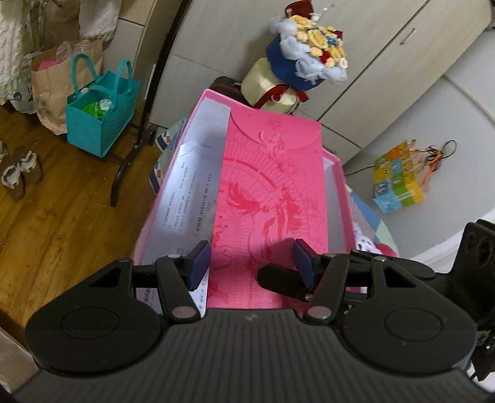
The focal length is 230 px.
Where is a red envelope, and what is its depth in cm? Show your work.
Pixel: (272, 199)
Endpoints: (217, 204), (326, 218)
Apparent size = sqrt((326 - 217)**2 + (218 - 204)**2) = 110 px
Actual size ~ 8.4 cm
Distance from the camera = focal length * actual size / apparent size = 230 * 8.4 / 110 = 17.6 cm
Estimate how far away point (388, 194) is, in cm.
77.5
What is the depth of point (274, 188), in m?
0.173
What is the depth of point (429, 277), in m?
0.143
